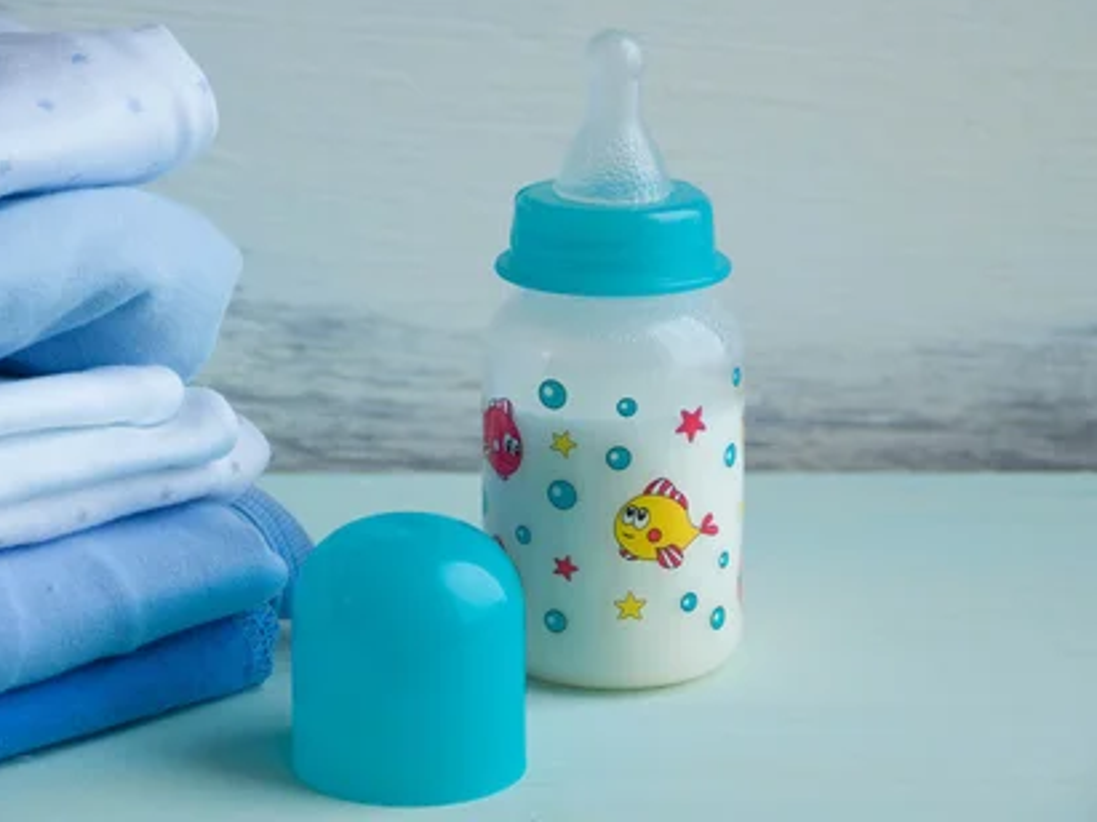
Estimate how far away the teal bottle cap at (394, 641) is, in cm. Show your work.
Opposite edges: (408, 512), (408, 807)
Physical size ~ 5.7 cm
Size in pixels = 807 - 512 = 295 px
Focal length ~ 4610 px
Distance from the camera = focal length * physical size / size in pixels = 4610 * 5.7 / 295 = 89.1 cm
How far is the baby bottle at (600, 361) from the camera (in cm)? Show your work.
Opposite edges: (617, 31), (613, 691)
Physical size ~ 13.4 cm
Size in pixels = sqrt((617 - 613)**2 + (691 - 31)**2) = 660 px
Distance from the camera = focal length * physical size / size in pixels = 4610 * 13.4 / 660 = 93.6 cm
